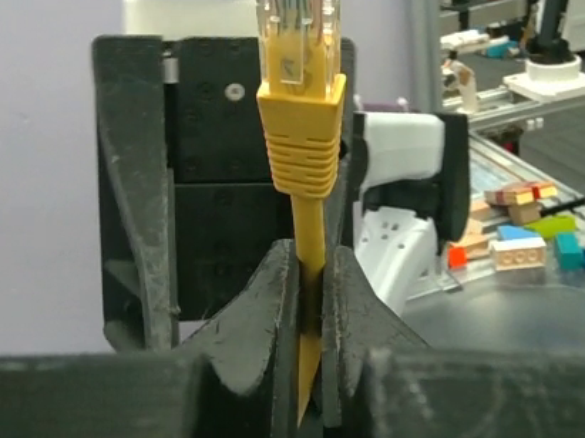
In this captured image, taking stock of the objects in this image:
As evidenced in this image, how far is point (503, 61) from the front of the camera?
150.0 cm

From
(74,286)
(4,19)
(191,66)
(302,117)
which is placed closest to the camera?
(302,117)

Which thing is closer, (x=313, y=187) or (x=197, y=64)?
(x=313, y=187)

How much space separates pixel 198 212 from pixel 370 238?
0.34 metres

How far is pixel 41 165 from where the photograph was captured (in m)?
0.63

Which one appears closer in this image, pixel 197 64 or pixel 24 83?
pixel 197 64

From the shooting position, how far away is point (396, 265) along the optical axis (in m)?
0.51

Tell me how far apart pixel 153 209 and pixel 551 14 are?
1289 mm

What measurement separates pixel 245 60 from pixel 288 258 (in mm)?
103

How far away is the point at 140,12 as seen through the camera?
0.21 meters

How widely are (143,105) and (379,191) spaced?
1.289ft

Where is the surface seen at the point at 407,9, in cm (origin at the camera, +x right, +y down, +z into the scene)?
(12.9, -23.5, 67.1)

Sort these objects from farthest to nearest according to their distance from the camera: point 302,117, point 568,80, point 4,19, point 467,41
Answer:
point 568,80 > point 467,41 > point 4,19 > point 302,117

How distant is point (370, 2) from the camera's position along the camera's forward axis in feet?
2.16

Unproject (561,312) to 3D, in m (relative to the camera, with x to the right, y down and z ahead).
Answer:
(0.319, 0.110, 0.720)

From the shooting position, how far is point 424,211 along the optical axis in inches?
21.70

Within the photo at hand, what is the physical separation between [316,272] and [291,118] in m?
0.03

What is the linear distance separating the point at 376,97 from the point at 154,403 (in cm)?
69.4

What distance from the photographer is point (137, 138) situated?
0.18 meters

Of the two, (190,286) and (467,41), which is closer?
(190,286)

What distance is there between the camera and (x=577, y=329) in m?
0.69

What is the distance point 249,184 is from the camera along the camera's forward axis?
0.703 feet

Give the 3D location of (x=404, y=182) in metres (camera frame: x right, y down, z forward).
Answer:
(0.103, -0.033, 0.556)
